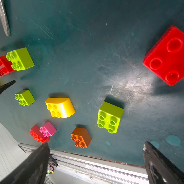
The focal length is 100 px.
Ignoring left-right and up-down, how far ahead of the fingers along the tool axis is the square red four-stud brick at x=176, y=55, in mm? about 19 millimetres
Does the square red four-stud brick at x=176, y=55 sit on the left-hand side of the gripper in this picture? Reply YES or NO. NO
